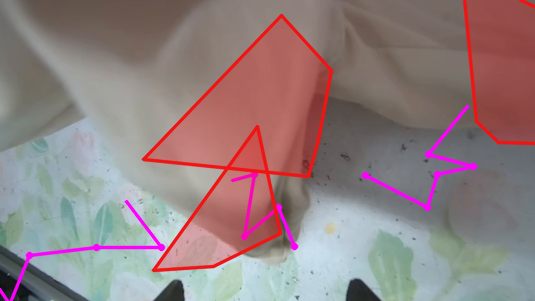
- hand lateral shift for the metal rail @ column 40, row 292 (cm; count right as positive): -29.1
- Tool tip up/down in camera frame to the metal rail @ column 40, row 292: down
